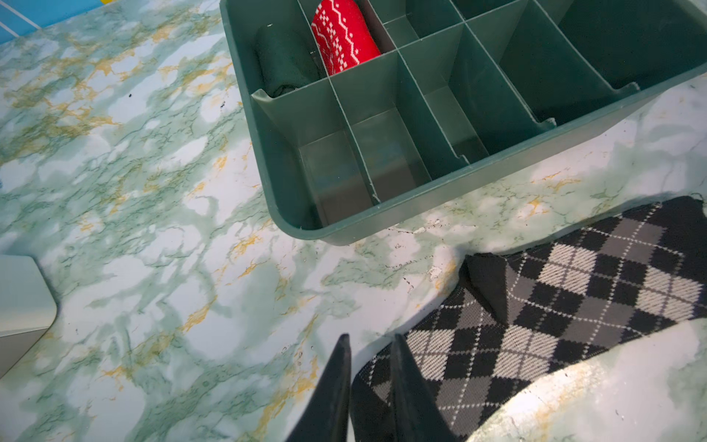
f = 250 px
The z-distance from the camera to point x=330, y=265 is twenty-two centimetres.
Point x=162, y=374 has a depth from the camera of twenty-one centimetres.
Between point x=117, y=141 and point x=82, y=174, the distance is five centimetres.
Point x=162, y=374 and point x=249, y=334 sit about eight centimetres from each other.
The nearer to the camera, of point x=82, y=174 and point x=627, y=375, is point x=627, y=375.
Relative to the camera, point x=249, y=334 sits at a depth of twenty-one centimetres.
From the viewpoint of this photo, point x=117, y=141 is twenty-nine centimetres away.
